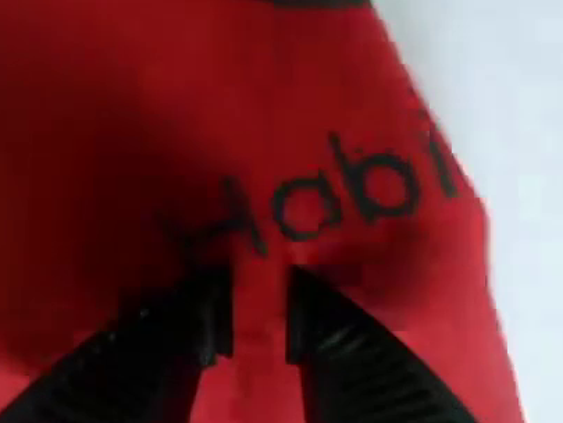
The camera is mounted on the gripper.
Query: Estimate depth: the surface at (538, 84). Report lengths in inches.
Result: 6.4
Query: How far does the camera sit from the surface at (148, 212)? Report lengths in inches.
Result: 5.3
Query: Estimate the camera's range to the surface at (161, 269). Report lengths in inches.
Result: 5.4
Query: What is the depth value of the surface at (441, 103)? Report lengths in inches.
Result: 6.1
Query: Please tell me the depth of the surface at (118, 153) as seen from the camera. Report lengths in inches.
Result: 5.1
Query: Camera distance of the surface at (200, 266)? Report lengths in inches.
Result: 5.5
